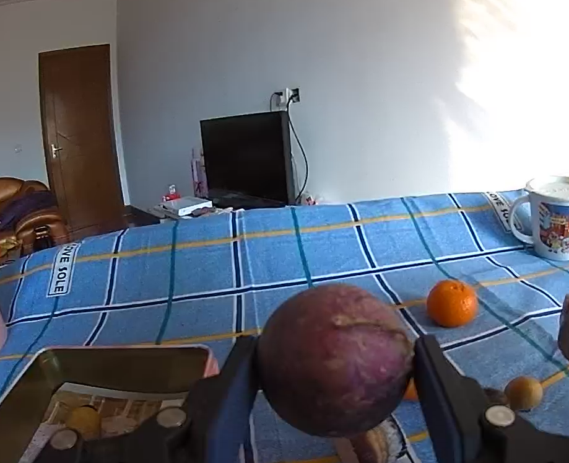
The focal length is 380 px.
From the lens, the spot at pixel (529,455) is about 0.05 m away.
From the viewpoint of this photo, the spot at pixel (231,87) is 2.18 m away.
The depth at the spot at pixel (457,164) is 1.23 m.
The estimated depth of the spot at pixel (149,293) from the camera is 0.41 m.
The distance from the camera to the spot at pixel (178,40) is 2.59 m.
Judging by eye, the spot at pixel (258,357) is 0.11 m from the camera.
The segment joining the spot at pixel (231,87) and the spot at pixel (114,151) has a length of 2.59 m.
